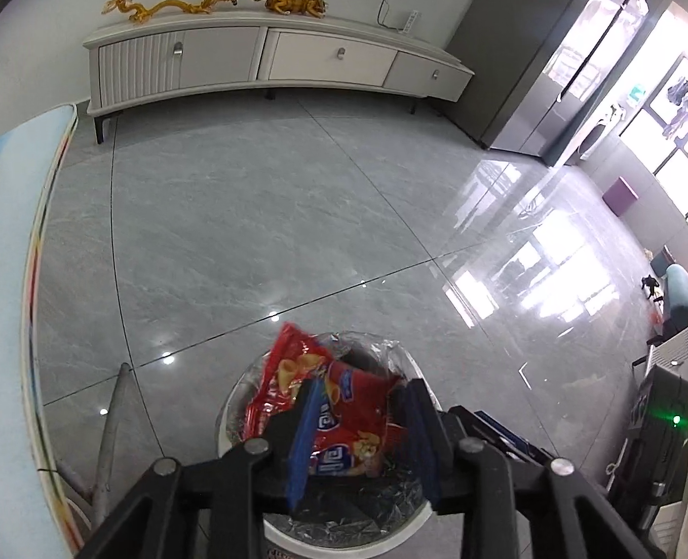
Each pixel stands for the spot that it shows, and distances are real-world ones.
The spot at x=584, y=298 and the spot at x=396, y=119 are 1252 mm apart.
For the spot at x=391, y=299 versus the spot at x=126, y=282, the deeper object is the spot at x=391, y=299.
The spot at x=453, y=176 appears at a camera distance of 1245 mm.
In the comparison between the spot at x=300, y=107 and the spot at x=396, y=119, the closer to the camera is the spot at x=300, y=107.
The spot at x=126, y=282 and the spot at x=453, y=176 are 1251 mm apart.
The camera depth at the spot at x=379, y=288 is 762 mm.
In camera coordinates, the spot at x=584, y=298 has a depth of 1101 mm.
